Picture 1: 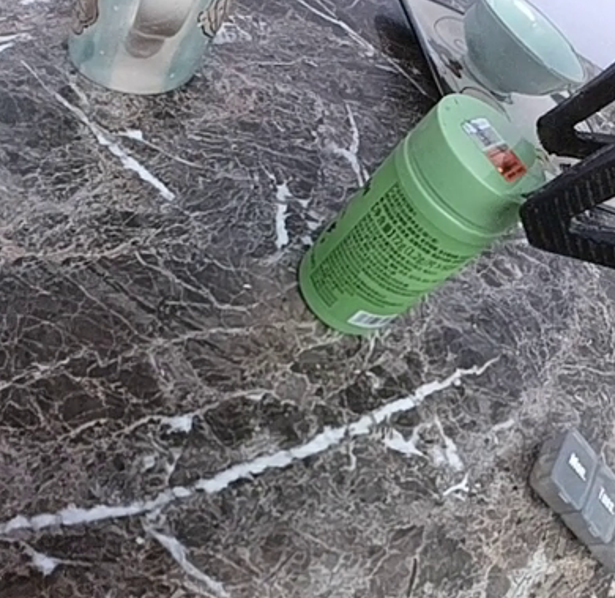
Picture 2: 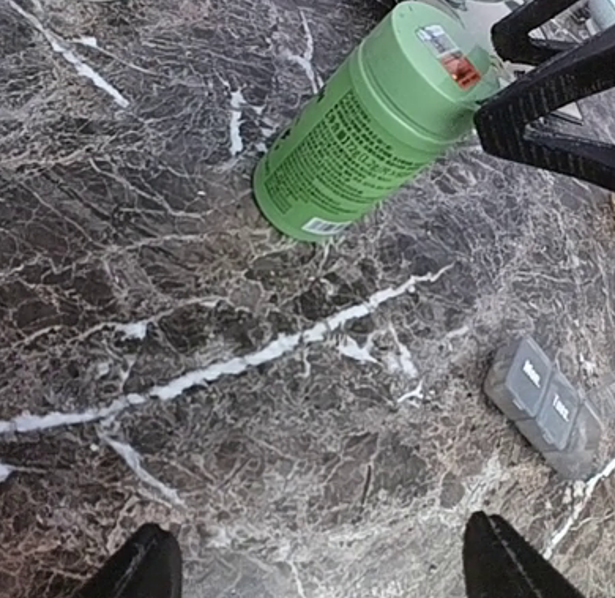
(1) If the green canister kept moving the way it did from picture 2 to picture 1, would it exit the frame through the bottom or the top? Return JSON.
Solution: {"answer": "the bottom"}
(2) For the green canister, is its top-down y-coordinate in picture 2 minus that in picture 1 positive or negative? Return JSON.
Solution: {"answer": "negative"}
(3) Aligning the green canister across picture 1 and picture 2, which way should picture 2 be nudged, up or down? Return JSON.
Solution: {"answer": "down"}
